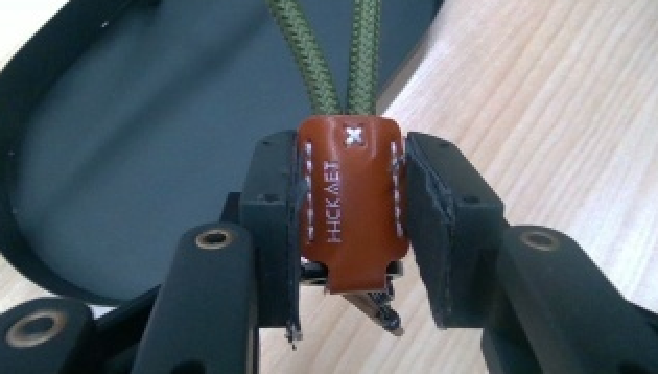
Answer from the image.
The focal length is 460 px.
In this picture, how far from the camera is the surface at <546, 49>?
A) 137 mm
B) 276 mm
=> B)
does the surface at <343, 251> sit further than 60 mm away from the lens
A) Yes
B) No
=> A)
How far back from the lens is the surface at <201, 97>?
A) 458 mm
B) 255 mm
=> B)
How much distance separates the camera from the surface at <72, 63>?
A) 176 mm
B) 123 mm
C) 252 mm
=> C)
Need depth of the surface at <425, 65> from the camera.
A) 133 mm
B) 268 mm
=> B)
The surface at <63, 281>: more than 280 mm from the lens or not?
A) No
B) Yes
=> A)
